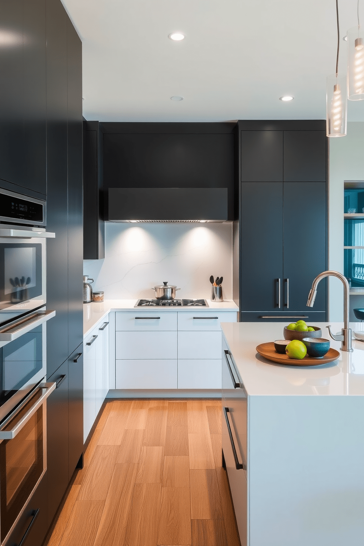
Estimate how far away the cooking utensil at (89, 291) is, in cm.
419.1
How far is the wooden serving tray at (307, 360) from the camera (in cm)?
175.7
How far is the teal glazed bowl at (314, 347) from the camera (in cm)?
176.8
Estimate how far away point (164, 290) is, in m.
4.219
